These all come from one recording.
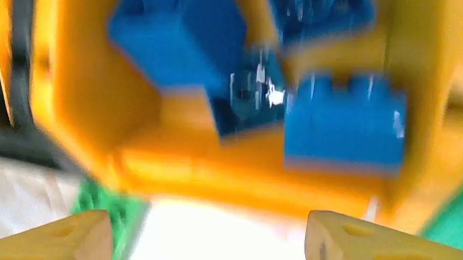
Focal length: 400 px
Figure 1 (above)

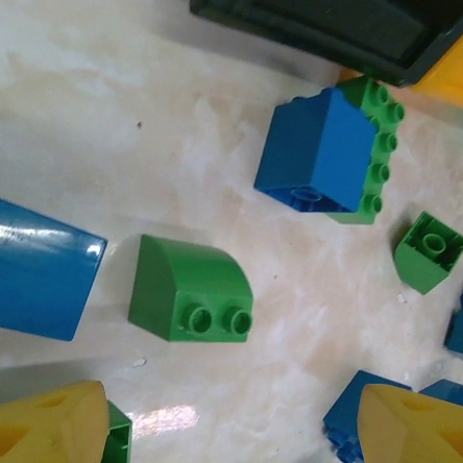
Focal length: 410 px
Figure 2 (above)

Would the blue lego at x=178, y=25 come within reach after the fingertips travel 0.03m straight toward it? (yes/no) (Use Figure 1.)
No
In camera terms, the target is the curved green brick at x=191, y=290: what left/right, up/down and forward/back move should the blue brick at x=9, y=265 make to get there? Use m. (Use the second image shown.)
0.046m to the right, then 0.008m down, then 0.020m forward
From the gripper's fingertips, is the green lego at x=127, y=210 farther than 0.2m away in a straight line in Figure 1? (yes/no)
No
